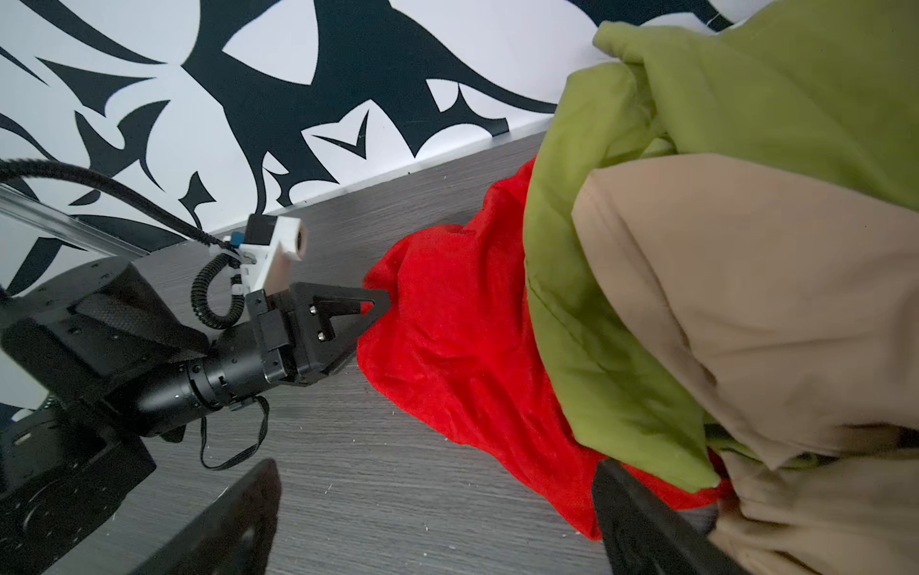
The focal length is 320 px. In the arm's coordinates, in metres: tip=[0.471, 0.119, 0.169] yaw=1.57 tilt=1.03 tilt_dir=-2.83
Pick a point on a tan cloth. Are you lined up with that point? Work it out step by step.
Tan cloth: pixel (754, 268)
Going straight down, the gripper lands at: (529, 471)
Gap right in the image ≈ 0.113 m
Gap up in the image ≈ 0.067 m
Image right, in the arm's axes = (cos(yaw), sin(yaw)) = (cos(1.57), sin(1.57)) = (0.001, 1.000)
Image up, in the arm's axes = (-sin(yaw), cos(yaw)) = (-1.000, 0.001)
Move = gap right × image right + gap up × image up = 0.113 × (0.001, 1.000) + 0.067 × (-1.000, 0.001) = (-0.067, 0.113) m
Target = tip + move = (0.471, 0.119) + (-0.067, 0.113) = (0.404, 0.232) m
Length of the move = √((-0.067)² + 0.113²) = 0.131 m
Lined up (within 0.02 m)? 0.131 ≥ 0.02, so no
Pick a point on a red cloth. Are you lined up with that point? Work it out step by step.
Red cloth: pixel (448, 354)
Going straight down, the gripper lands at: (529, 471)
Gap right in the image ≈ -0.054 m
Gap up in the image ≈ 0.077 m
Image right, in the arm's axes = (cos(yaw), sin(yaw)) = (cos(1.57), sin(1.57)) = (0.001, 1.000)
Image up, in the arm's axes = (-sin(yaw), cos(yaw)) = (-1.000, 0.001)
Move = gap right × image right + gap up × image up = -0.054 × (0.001, 1.000) + 0.077 × (-1.000, 0.001) = (-0.077, -0.054) m
Target = tip + move = (0.471, 0.119) + (-0.077, -0.054) = (0.394, 0.065) m
Length of the move = √((-0.077)² + (-0.054)²) = 0.094 m
Lined up (within 0.02 m)? 0.094 ≥ 0.02, so no
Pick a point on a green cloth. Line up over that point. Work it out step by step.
Green cloth: pixel (792, 92)
Going straight down, the gripper lands at: (529, 471)
Gap right in the image ≈ 0.160 m
Gap up in the image ≈ 0.151 m
Image right, in the arm's axes = (cos(yaw), sin(yaw)) = (cos(1.57), sin(1.57)) = (0.001, 1.000)
Image up, in the arm's axes = (-sin(yaw), cos(yaw)) = (-1.000, 0.001)
Move = gap right × image right + gap up × image up = 0.160 × (0.001, 1.000) + 0.151 × (-1.000, 0.001) = (-0.151, 0.160) m
Target = tip + move = (0.471, 0.119) + (-0.151, 0.160) = (0.320, 0.279) m
Length of the move = √((-0.151)² + 0.160²) = 0.220 m
Lined up already (within 0.02 m)? 0.220 ≥ 0.02, so no
